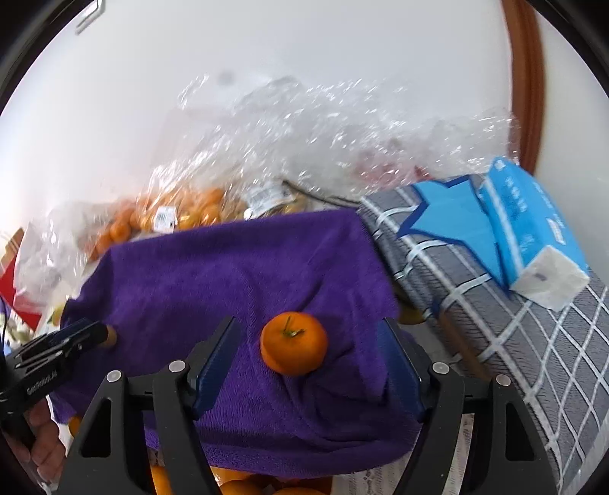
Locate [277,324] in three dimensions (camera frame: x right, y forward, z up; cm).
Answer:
(-1.9, 13.8, -3.9)

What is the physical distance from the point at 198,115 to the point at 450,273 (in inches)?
15.11

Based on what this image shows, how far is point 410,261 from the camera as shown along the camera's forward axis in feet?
0.53

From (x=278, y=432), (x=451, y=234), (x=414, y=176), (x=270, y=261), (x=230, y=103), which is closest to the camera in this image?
(x=278, y=432)

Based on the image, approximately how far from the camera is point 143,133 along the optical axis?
11.37 inches

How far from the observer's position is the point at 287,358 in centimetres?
12.8

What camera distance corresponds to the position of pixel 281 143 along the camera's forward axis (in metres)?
0.29

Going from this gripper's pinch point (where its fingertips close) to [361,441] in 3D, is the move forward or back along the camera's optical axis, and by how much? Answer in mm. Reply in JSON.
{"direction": "back", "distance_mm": 26}

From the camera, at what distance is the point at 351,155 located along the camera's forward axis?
292 mm

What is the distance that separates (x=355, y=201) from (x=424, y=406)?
22.2cm

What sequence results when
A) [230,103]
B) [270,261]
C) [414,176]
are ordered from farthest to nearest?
1. [230,103]
2. [414,176]
3. [270,261]

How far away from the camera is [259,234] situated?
0.751ft

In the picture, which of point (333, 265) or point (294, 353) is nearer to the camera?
point (294, 353)

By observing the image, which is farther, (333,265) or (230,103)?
(230,103)

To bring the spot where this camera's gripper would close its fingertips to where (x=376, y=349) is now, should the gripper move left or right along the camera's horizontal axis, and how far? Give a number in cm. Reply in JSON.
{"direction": "right", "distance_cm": 4.0}

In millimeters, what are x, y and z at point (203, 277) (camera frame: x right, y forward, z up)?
(-110, 225, -18)

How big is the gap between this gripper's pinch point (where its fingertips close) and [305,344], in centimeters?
1.3

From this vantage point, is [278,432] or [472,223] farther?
[472,223]

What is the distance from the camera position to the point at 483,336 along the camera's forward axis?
0.10 metres

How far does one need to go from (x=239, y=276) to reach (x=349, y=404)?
0.15 m

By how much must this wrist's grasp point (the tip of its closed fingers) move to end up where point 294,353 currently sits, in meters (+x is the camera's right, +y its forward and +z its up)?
(-0.009, -0.001, -0.018)

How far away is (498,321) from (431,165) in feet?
0.85

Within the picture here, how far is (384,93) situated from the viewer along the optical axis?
280mm

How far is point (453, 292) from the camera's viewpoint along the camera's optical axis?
126 mm

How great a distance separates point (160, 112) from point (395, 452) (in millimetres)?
482

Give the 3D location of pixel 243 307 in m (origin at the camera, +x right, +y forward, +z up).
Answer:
(-0.056, 0.191, -0.040)

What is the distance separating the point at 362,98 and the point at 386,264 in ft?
0.81
